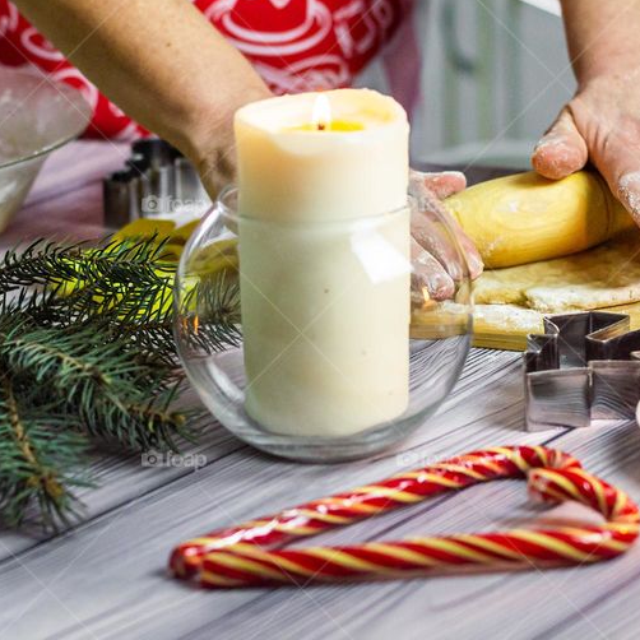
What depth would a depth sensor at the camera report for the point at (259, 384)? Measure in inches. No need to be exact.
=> Roughly 31 in.
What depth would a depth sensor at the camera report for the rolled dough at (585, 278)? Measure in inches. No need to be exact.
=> Roughly 40 in.
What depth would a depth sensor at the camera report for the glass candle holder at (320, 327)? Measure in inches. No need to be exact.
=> Roughly 30 in.
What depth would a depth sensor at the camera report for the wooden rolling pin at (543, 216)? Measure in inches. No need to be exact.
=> Roughly 40 in.
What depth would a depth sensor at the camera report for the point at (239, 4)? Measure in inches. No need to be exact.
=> Roughly 52 in.
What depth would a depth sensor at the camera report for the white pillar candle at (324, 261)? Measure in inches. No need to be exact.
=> Roughly 30 in.
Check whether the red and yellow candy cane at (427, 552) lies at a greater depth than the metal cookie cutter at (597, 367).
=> no
